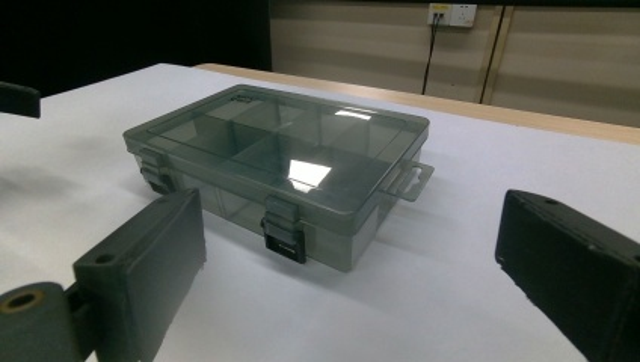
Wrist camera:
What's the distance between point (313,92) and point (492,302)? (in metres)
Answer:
0.343 m
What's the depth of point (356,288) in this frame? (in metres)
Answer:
0.179 m
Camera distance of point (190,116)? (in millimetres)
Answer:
280 mm
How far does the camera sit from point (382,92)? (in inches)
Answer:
19.5 in
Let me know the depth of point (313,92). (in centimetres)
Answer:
44.2 cm
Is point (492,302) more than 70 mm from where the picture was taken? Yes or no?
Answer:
yes
